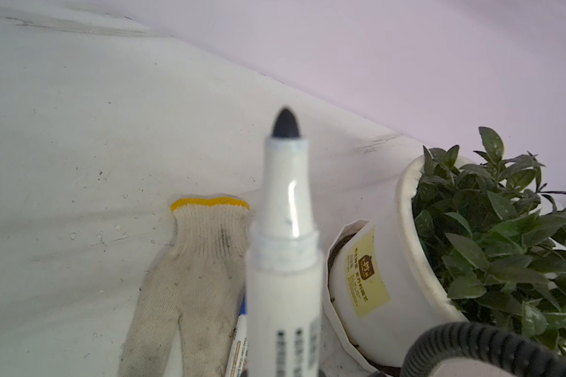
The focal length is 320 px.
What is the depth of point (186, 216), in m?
0.30
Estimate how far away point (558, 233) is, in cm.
19.5
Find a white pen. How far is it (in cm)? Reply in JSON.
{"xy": [285, 185], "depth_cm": 5.0}
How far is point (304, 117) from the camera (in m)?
0.45
